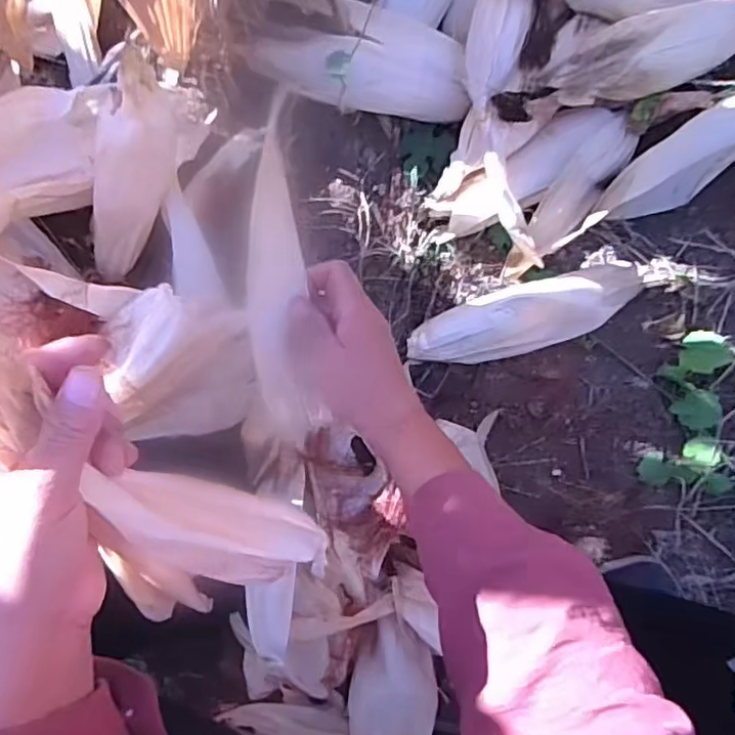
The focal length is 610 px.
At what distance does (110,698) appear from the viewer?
272 mm

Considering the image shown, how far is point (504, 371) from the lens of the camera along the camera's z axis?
2.211ft

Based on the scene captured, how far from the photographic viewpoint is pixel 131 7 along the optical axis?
0.504 m

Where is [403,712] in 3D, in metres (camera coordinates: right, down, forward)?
(0.036, 0.343, 0.576)

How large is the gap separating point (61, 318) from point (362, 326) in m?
0.266

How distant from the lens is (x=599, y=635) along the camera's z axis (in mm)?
332

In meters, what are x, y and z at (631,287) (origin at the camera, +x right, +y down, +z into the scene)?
(0.270, -0.080, 0.654)

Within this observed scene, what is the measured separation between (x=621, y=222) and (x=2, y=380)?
2.072ft

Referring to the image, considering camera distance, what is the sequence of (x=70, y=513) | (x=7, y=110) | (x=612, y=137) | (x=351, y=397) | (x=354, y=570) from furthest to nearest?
(x=612, y=137) > (x=354, y=570) > (x=7, y=110) > (x=351, y=397) > (x=70, y=513)

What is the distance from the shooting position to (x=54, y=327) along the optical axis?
498 mm

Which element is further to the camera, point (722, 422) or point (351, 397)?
point (722, 422)

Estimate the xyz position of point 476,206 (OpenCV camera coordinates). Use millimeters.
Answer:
(111, -163, 653)

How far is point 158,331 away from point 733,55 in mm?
622

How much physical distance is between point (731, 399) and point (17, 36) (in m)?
0.732

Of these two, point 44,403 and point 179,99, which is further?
point 179,99

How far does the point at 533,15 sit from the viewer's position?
64.0cm

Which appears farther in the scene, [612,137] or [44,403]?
[612,137]

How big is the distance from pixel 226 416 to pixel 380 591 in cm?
24.9

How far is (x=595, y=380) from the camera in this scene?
26.33 inches

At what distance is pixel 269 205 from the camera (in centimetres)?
63.5

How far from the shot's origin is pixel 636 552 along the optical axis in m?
0.653

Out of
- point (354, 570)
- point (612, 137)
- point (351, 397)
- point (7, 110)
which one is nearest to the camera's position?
point (351, 397)

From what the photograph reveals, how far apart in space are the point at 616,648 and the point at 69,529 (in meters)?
0.285
